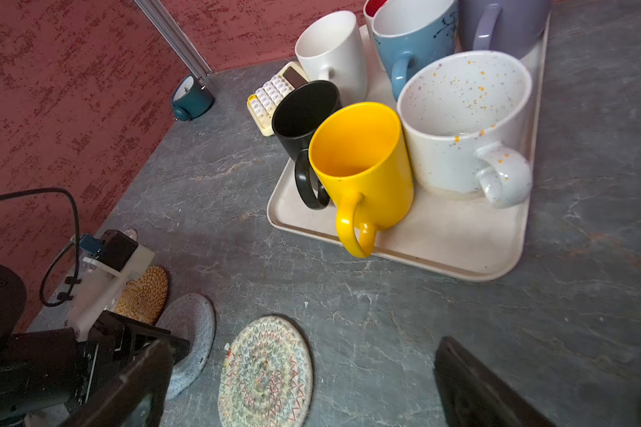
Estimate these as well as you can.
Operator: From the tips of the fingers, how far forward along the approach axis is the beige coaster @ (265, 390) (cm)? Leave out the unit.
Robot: 9.2
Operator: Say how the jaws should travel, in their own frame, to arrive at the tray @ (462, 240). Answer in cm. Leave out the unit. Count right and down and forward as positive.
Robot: [15.1, 5.1, 14.0]
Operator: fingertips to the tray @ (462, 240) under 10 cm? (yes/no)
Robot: No.
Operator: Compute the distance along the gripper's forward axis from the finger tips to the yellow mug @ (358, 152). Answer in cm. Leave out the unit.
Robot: 21.0
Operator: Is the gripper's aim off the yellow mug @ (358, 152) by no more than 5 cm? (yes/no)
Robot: No.
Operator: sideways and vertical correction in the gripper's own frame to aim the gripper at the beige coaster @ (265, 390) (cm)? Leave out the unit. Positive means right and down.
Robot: [-3.0, 17.6]
